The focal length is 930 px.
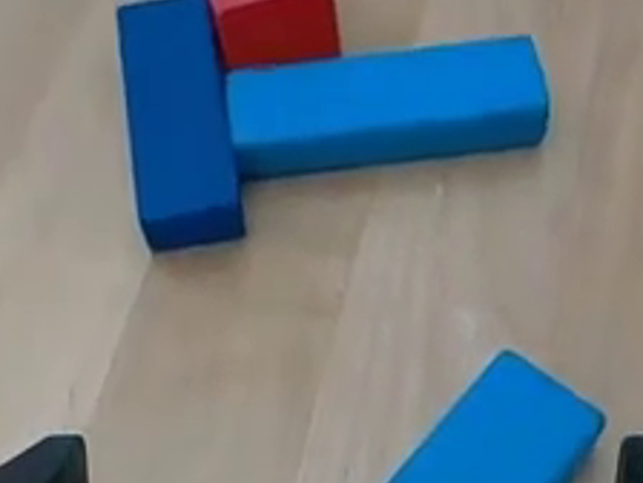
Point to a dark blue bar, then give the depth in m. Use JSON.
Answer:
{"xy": [176, 122], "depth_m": 0.227}

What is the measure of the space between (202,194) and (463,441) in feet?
0.27

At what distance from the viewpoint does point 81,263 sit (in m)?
0.22

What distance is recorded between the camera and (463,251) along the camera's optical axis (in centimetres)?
22.0

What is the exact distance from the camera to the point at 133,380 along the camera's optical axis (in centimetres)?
20.5

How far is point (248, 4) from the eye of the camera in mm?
233

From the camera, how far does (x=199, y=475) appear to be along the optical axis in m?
0.19

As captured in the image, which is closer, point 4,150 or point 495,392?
point 495,392

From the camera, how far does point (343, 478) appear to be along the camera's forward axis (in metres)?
0.19

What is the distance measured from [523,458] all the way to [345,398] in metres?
0.04

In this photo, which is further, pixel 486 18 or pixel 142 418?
pixel 486 18

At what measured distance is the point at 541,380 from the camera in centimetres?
18.5

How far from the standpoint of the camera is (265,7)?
0.23 metres

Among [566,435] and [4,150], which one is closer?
[566,435]

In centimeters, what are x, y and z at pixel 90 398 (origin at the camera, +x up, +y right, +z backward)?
(-3.5, -5.2, -20.3)

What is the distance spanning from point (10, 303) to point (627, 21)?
6.90 inches

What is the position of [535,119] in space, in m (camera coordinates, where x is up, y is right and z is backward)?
(0.028, 0.050, -0.227)

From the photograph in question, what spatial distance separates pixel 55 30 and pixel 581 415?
0.18 metres
